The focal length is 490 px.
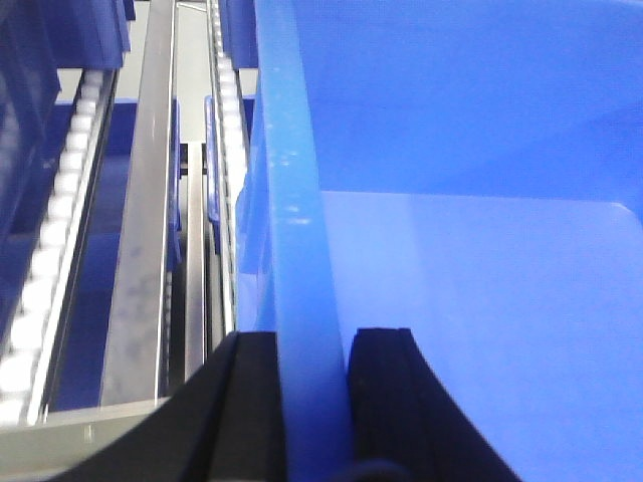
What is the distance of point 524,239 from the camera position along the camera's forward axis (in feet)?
1.19

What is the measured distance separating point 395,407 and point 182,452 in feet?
0.11

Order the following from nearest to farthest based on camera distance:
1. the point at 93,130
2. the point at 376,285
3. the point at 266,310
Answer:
the point at 266,310 < the point at 376,285 < the point at 93,130

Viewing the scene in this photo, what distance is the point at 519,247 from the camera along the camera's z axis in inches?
14.07

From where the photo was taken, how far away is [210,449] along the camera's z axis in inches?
2.93

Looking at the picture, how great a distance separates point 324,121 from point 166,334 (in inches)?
8.07

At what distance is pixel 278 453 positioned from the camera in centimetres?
7.6

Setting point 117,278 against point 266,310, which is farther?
point 117,278

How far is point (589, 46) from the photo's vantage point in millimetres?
270

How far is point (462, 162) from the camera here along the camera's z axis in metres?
0.34

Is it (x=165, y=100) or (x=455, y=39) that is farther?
(x=165, y=100)

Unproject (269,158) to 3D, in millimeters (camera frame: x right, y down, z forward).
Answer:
(-11, -17, 140)

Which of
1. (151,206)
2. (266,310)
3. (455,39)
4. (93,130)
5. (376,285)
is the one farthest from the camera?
(93,130)

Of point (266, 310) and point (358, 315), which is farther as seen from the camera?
point (358, 315)

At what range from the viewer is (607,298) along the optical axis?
0.34 m

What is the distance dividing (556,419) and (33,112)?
0.53 m

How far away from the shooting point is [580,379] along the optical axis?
30.9cm

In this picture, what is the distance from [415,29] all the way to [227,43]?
1.582ft

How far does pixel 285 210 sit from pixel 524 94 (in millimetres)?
226

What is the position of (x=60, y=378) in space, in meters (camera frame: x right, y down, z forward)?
(-0.189, 0.121, 0.380)

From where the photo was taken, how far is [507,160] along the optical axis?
0.35 metres

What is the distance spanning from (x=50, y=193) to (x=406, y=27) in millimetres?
405

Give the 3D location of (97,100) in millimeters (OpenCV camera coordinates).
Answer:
(-263, -146, 619)
